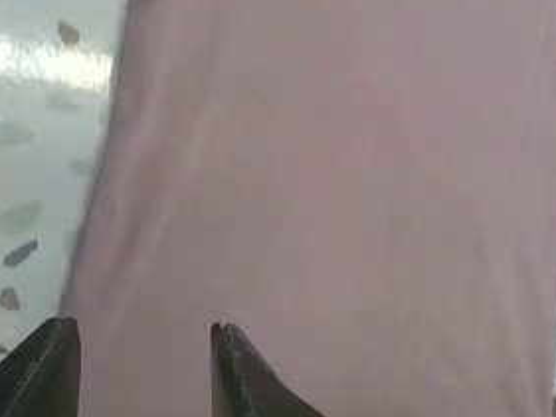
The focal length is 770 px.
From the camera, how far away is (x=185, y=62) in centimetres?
34.8

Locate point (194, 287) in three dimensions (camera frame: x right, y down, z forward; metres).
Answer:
(-0.041, 0.038, 0.368)

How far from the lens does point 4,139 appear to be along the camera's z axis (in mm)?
300

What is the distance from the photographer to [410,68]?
43.6cm

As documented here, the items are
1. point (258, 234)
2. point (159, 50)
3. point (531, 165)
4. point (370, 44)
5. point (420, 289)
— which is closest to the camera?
point (159, 50)

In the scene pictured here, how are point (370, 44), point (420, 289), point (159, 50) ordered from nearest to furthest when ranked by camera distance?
point (159, 50)
point (370, 44)
point (420, 289)

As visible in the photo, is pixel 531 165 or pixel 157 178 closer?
pixel 157 178

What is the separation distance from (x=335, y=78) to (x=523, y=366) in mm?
259

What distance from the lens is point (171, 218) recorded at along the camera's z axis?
1.163ft

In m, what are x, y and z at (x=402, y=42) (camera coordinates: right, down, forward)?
(0.066, -0.090, 0.430)

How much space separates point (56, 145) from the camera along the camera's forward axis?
1.031 ft

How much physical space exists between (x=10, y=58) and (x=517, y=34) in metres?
0.32

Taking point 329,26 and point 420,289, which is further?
point 420,289

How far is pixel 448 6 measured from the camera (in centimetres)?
44.8

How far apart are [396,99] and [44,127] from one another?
0.20m

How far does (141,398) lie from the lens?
14.07 inches

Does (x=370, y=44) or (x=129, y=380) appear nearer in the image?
(x=129, y=380)

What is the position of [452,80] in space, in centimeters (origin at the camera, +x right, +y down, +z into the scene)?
(9.8, -7.4, 45.7)

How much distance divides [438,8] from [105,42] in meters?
0.21

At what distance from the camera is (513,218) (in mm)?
510

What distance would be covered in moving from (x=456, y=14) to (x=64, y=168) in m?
0.25

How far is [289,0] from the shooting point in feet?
1.25

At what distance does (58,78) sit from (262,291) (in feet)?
0.49
